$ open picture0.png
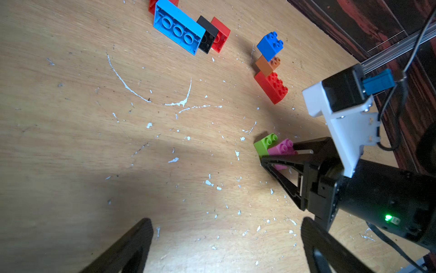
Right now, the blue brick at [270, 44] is 9.8 inches from the gripper tips.
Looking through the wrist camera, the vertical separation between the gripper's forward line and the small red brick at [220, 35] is 4.5 inches up.
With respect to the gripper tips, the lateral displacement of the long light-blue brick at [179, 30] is 2.4 inches to the left.
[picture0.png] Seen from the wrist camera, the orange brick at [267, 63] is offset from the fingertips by 3.0 inches to the right.
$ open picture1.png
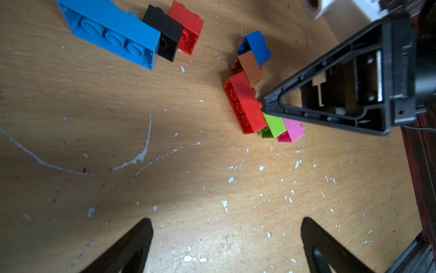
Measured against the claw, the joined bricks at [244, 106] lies right.
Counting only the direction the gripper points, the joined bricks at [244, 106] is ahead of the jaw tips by 4.3 inches.
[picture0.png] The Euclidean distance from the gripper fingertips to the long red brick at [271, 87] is 9.7 inches.
